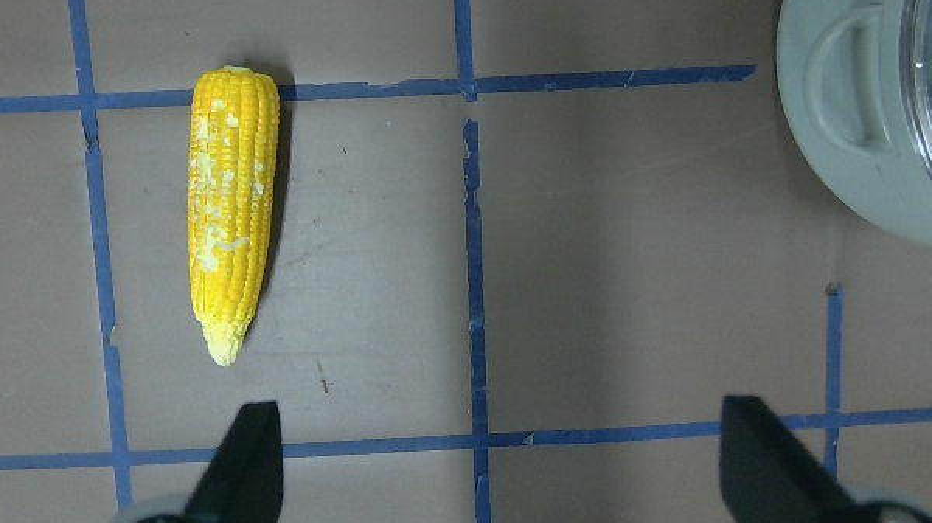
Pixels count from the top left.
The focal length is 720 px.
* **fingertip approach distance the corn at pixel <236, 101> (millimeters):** 254
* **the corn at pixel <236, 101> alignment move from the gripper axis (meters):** 0.129 left and 0.061 up
